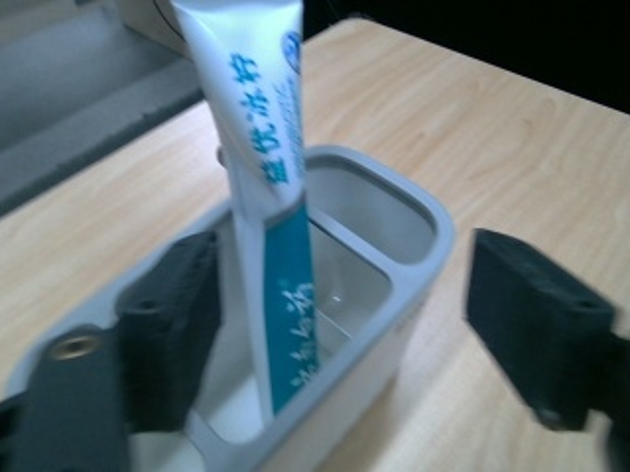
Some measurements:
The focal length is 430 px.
Depth order question: does the tube at (268,148) come after the spot at pixel (24,292) going away from the camera?
Answer:
No.
Depth to the spot at pixel (28,42), please. [cm]
Answer:
162.3 centimeters.
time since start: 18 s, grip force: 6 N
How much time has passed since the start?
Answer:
18 s have passed since the start.
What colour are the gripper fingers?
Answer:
The gripper fingers are black.
Estimate how far from the lens the spot at pixel (256,176) is. [cm]
Answer:
12.6 centimeters.
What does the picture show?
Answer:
A white and teal tube stands in a grey divided holder on a wooden-looking table, with dark gripper fingers on either side.
The spot at pixel (536,152) — depth? [cm]
Answer:
34.9 centimeters.
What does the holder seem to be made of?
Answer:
Grey plastic
